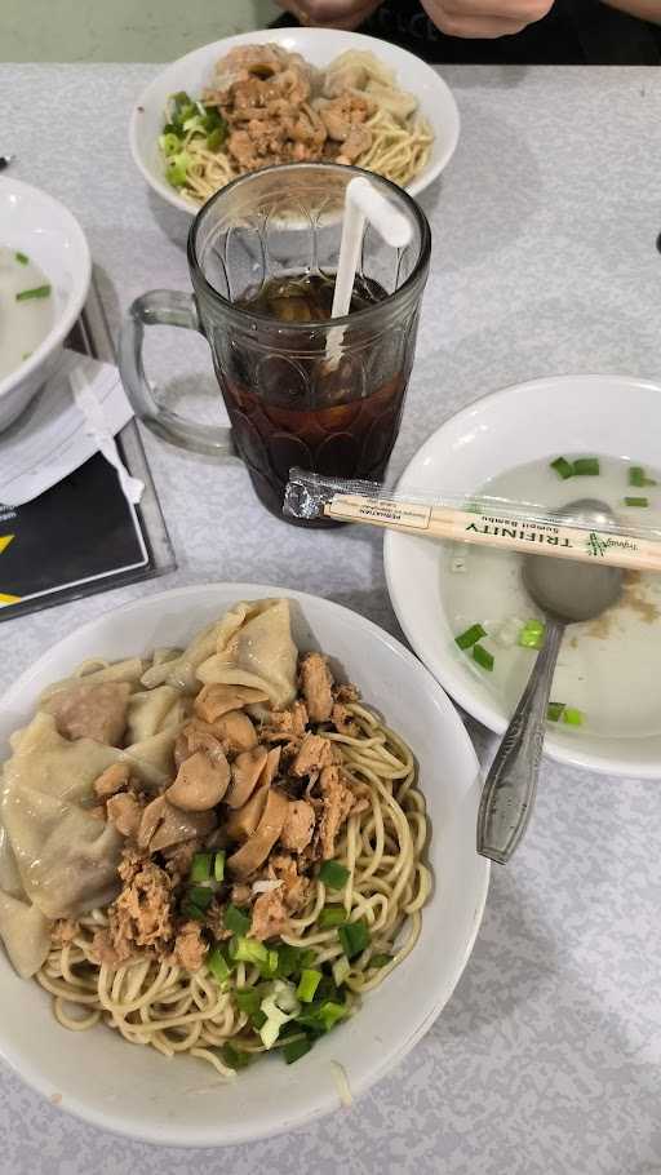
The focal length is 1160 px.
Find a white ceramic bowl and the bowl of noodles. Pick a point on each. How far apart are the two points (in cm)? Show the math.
White ceramic bowl: pixel (315, 54), depth ≈ 71.9 cm
Bowl of noodles: pixel (292, 111), depth ≈ 66.4 cm
Difference in the image plane ≈ 5.9 cm
Depth difference = 71.9 - 66.4 = 5.5 cm
Total distance = √(difference in the image plane² + depth difference²) = √(5.9² + 5.5²) = 8.1 cm
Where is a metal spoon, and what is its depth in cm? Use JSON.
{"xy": [529, 715], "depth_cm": 42.8}
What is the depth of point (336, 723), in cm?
45.5
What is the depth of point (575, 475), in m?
0.525
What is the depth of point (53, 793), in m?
0.429
